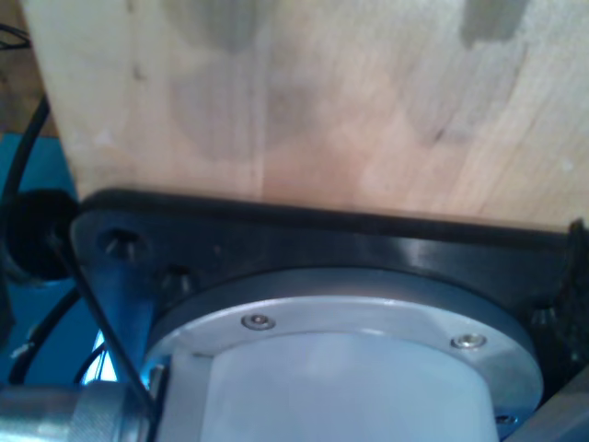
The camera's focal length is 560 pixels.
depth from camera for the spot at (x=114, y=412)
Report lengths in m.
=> 0.147 metres.
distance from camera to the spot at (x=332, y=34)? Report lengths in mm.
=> 98 millimetres.
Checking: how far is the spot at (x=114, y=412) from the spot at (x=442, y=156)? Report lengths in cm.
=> 10.4 centimetres.
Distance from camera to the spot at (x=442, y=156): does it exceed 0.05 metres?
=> Yep.
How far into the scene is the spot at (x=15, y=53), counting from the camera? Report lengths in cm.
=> 103.6 centimetres.
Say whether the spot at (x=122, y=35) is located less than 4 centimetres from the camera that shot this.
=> Nope.
